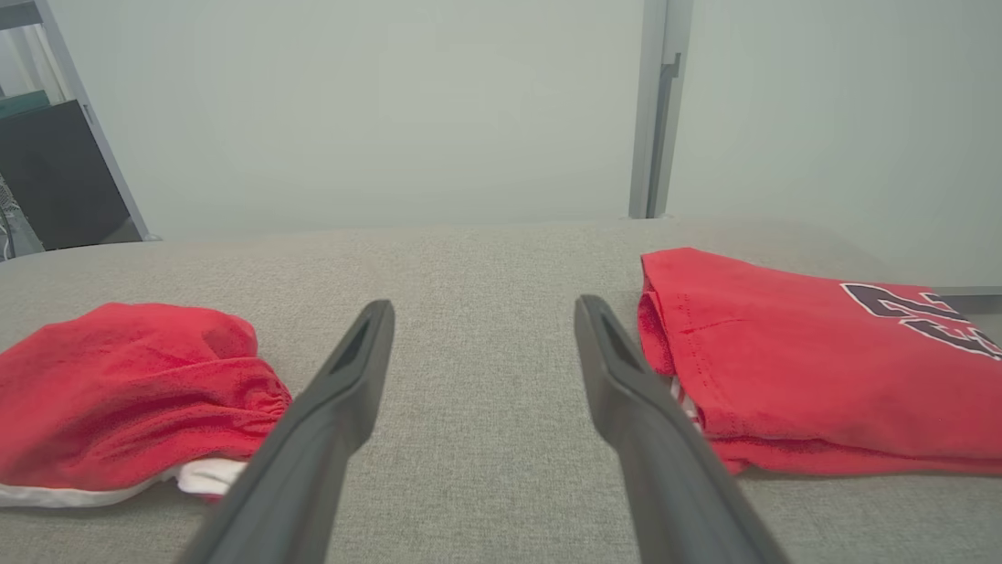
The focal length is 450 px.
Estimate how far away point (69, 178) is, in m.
1.522
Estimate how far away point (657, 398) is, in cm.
7.7
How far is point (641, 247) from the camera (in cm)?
43.1
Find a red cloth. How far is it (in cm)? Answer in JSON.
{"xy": [846, 379], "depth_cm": 21.9}
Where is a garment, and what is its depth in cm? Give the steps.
Position in the image: (131, 398)
Edge pixels: (89, 312), (93, 506)
Span in pixels = √((93 - 89)² + (506 - 312)²) = 194 px
Actual span ≈ 9.7 cm
Distance from the camera = focal length × actual span / span in pixels = 450 × 9.7 / 194 = 22.5 cm
